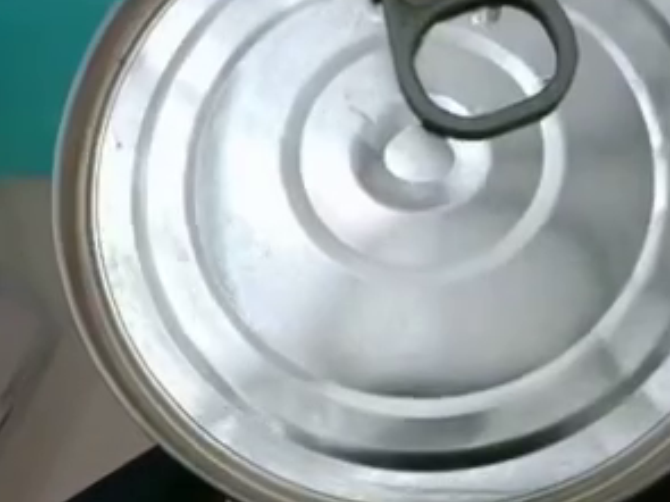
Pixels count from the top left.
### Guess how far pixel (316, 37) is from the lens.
about 9.5 centimeters

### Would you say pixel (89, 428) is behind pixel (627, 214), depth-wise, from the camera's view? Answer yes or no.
yes

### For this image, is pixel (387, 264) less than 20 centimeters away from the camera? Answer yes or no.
yes

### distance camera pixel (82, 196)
about 9.2 centimeters

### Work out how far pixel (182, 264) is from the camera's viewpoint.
about 9.3 centimeters

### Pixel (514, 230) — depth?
about 9.2 centimeters

